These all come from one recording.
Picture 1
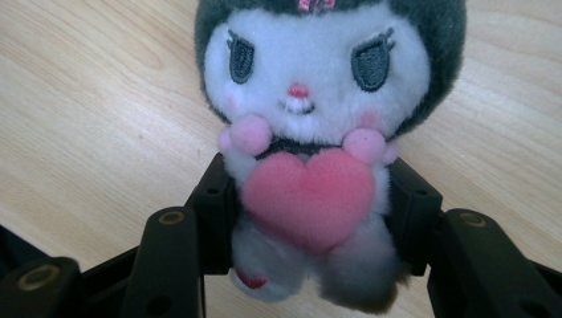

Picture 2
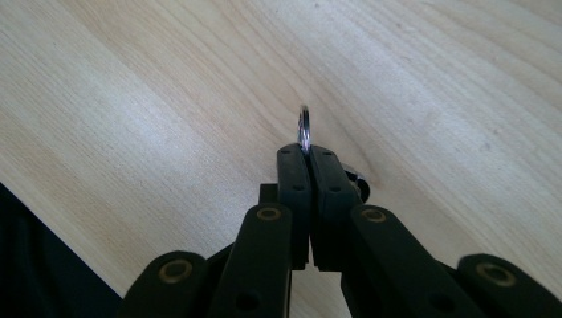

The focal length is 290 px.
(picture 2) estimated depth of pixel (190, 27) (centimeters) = 14.2
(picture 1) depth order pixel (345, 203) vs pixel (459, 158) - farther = pixel (459, 158)
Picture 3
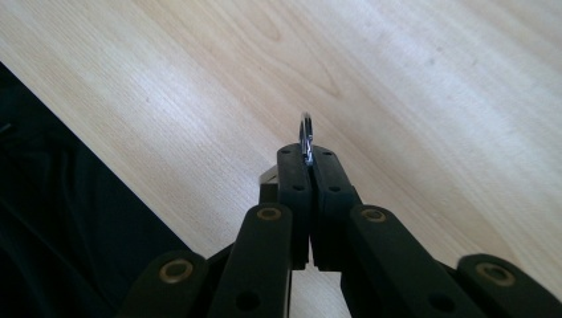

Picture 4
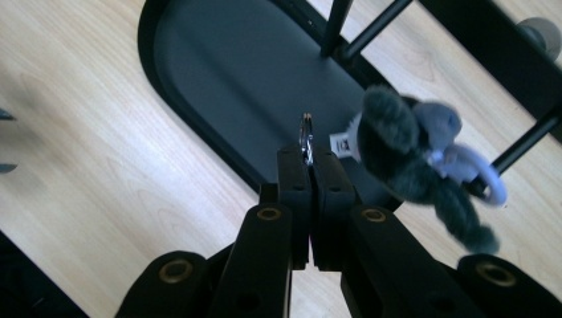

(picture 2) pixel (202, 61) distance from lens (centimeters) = 14.2
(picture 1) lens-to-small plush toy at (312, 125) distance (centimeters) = 7.2
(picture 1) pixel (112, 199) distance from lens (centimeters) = 16.7
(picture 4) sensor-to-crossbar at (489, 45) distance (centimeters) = 10.1
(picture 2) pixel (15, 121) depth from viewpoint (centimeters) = 15.0
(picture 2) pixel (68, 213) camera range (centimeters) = 14.9
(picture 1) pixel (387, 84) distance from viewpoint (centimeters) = 6.7
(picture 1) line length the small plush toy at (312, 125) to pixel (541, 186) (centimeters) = 15.0
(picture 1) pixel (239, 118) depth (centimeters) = 7.5
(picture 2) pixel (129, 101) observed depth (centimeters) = 14.5
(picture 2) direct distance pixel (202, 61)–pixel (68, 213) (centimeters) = 10.5
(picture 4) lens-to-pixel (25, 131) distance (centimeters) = 30.1
